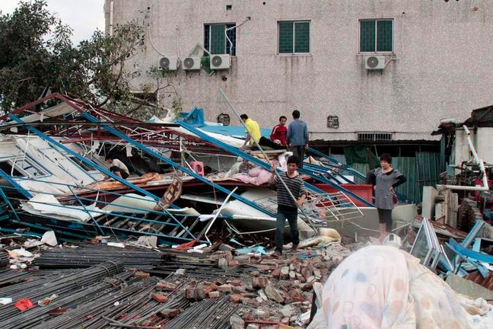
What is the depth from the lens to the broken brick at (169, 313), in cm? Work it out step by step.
Edge pixels: (157, 313), (180, 312)
Physical size across the line of sight ≈ 23.3 cm
Size in the image = √((180 - 157)² + (313 - 312)²) = 23 px
Focal length ≈ 570 px
Distance from the camera = focal length · physical size / size in the image = 570 · 23.3 / 23 = 577.4 cm
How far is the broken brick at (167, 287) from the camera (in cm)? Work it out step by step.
Edge pixels: (156, 285), (175, 288)
Physical size across the line of sight ≈ 23.5 cm
Size in the image = √((175 - 156)² + (288 - 285)²) = 19 px
Distance from the camera = focal length · physical size / size in the image = 570 · 23.5 / 19 = 705.0 cm
